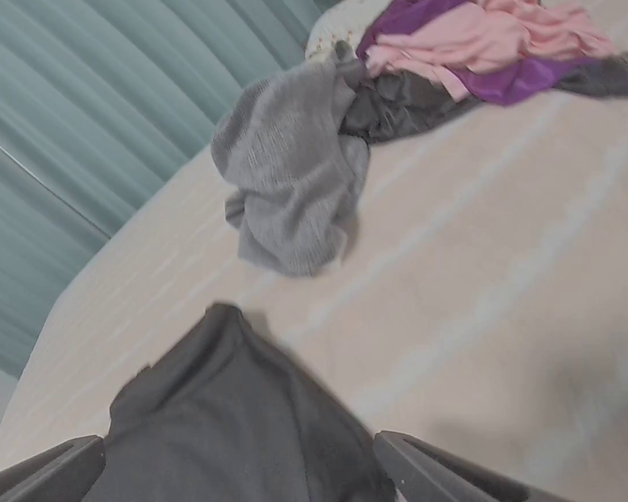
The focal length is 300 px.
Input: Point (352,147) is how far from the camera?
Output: Relative to the camera, point (352,147) sits at a depth of 12.6 inches.
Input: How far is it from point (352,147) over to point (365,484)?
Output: Point (352,147) and point (365,484) sit about 11.7 inches from each other.
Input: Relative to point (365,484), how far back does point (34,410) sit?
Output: In this image, point (34,410) is behind point (365,484) by roughly 10.6 inches.
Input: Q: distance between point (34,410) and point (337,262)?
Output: distance from point (34,410) to point (337,262) is roughly 27.1 inches
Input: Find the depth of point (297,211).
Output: The distance between the lens and point (297,211) is 8.6 inches.
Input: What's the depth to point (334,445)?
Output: Point (334,445) has a depth from the camera of 5.3 inches.
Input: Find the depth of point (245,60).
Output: The estimated depth of point (245,60) from the camera is 47.7 inches.
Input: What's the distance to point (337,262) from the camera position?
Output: In camera coordinates, point (337,262) has a depth of 9.4 inches.
